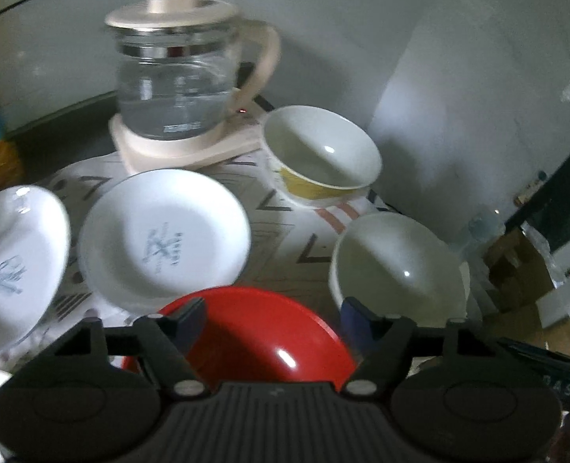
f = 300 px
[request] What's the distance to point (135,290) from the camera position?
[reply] Approximately 24.9 cm.
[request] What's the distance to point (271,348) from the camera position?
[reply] Approximately 22.8 cm.
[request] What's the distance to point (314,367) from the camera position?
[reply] Approximately 20.9 cm.
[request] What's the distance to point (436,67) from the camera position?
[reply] Approximately 66.8 cm.
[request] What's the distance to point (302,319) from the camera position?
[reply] Approximately 20.7 cm.
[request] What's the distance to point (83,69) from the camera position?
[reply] Approximately 29.1 cm.
